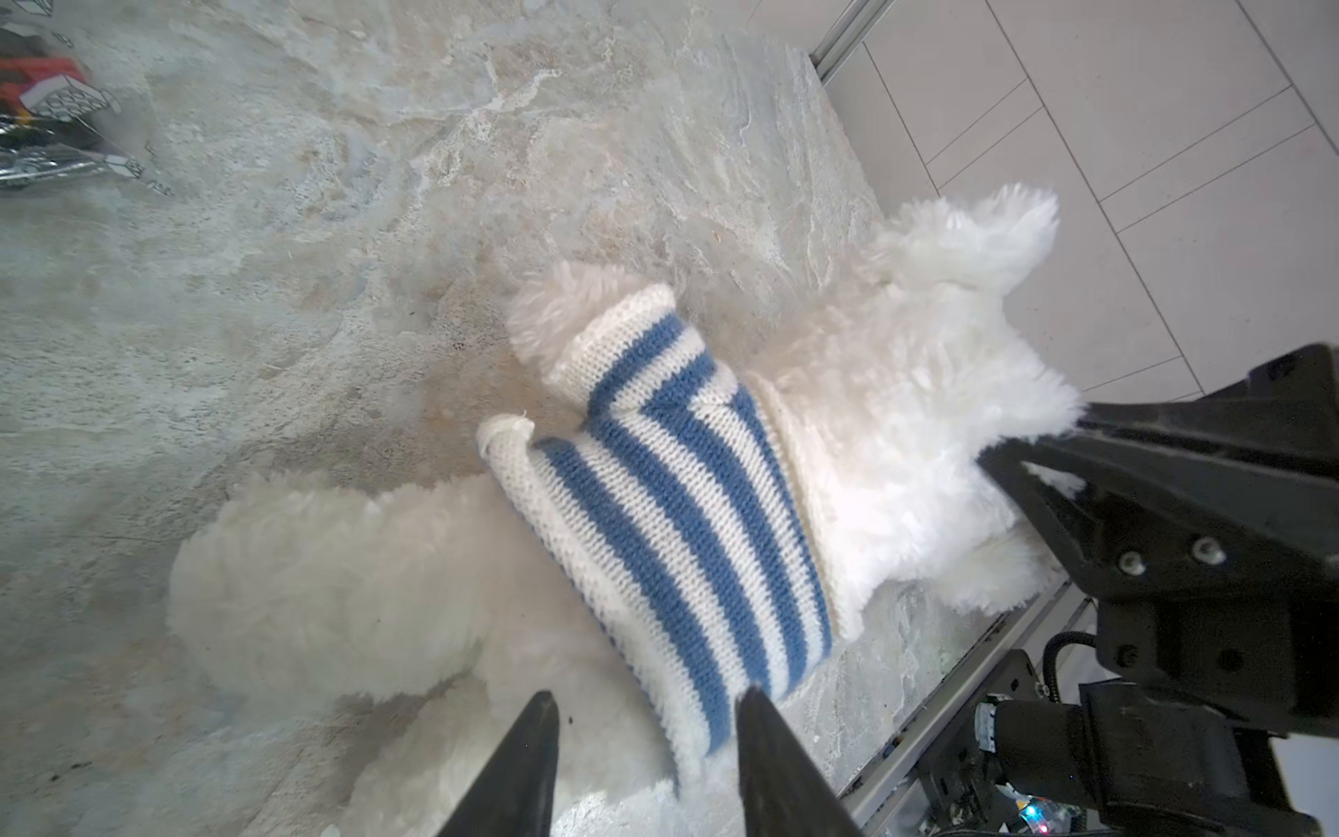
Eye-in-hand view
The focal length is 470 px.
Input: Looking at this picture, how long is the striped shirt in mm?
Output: I make the striped shirt about 109 mm.
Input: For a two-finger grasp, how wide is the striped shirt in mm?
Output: Somewhere near 63 mm.
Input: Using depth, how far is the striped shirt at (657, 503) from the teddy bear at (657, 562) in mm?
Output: 13 mm or so.
